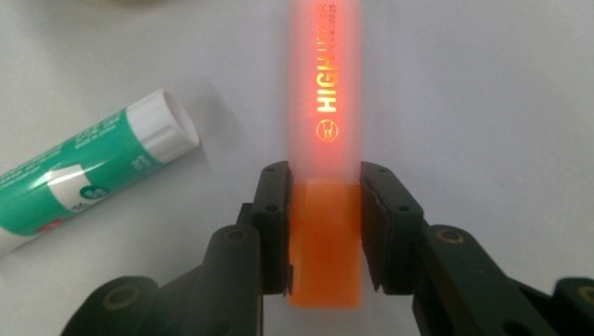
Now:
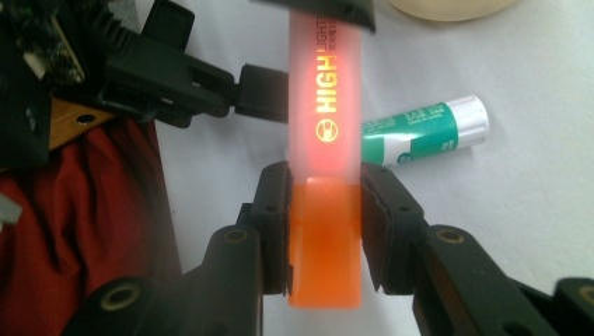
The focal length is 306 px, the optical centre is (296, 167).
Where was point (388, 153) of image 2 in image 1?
[60, 193]
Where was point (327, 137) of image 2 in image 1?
moved
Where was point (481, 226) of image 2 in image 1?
hidden
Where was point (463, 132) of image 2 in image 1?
[148, 142]
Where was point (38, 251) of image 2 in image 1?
out of view
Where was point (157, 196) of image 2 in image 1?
out of view
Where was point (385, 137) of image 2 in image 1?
[50, 177]
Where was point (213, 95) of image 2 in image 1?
moved
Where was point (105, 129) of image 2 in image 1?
out of view
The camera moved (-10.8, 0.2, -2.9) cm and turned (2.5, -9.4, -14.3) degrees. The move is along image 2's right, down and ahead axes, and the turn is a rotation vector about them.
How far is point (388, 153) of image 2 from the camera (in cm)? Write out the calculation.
Match in image 1: (60, 193)
Lens distortion: small
With the camera's turn undone = (60, 193) rotated by (-2.5, 9.4, 14.3) degrees = (130, 156)
Parallax in x = 130 - 388 = -258 px
Pixels from centre = 130 - 296 = -166 px
Depth = (focal length * move right - pixels from centre * move ahead) / parallax = (306 * (-10.8) - (-166) * (-2.9)) / (-258) = (-3304.8 - 481.4) / (-258) = -3786.2 / (-258) = 14.7 cm
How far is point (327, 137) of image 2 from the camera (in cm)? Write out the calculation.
Match in image 1: it moved, so can't triangulate
Estimated depth: about 8.0 cm
